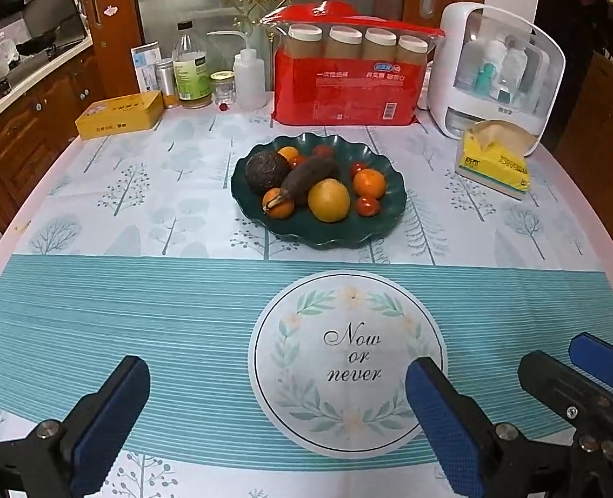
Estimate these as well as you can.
### camera to the scalloped dark-green fruit plate located at (376, 227) distance pls
No need to be exact.
About 41 centimetres.

### Which is the closer of the two, pixel (182, 44) or pixel (352, 233)?
Looks like pixel (352, 233).

### The red package located at (346, 87) is less than 90 centimetres from camera, true?
yep

### I want to know how far pixel (98, 432) is from the camera. No need to be exact.
The depth is 7 centimetres.

### what depth is pixel (20, 183) at
No need to be exact.
Close to 105 centimetres.

### From where this photo was taken, how far away is pixel (107, 304)? No need to be exact.
33 centimetres from the camera.

